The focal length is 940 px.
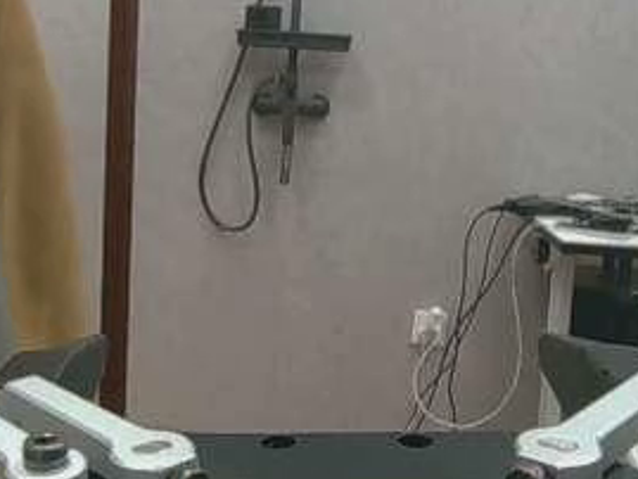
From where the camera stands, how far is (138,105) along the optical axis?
90.92 inches

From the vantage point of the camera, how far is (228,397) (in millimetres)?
2465

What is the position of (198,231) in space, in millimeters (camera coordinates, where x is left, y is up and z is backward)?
(308, 24, -2375)

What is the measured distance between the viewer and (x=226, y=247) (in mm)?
2384

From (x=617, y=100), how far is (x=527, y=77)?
230 mm

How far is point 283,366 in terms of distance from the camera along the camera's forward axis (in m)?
2.449

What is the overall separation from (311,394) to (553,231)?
32.90 inches

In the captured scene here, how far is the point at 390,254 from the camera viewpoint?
2389mm

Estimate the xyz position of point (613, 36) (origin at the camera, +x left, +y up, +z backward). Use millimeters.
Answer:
(-720, 499, -2278)

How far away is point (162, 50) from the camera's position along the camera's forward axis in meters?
2.281

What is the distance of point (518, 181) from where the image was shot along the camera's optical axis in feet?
7.713

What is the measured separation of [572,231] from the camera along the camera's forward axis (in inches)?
76.42

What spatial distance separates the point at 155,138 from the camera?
2.326 m

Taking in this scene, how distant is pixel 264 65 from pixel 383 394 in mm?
897

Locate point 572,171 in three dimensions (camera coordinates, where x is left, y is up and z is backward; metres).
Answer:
(-0.630, 0.172, -2.347)

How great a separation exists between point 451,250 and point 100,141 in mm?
925
